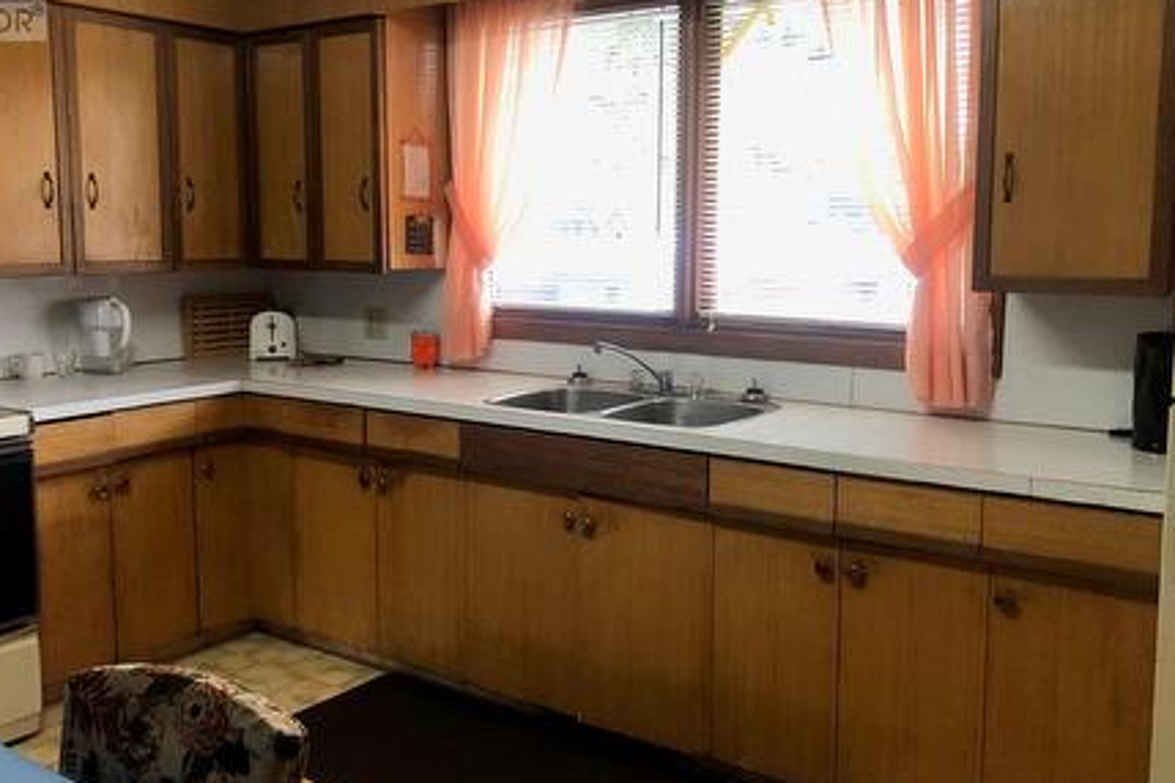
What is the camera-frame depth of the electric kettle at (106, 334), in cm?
384.2
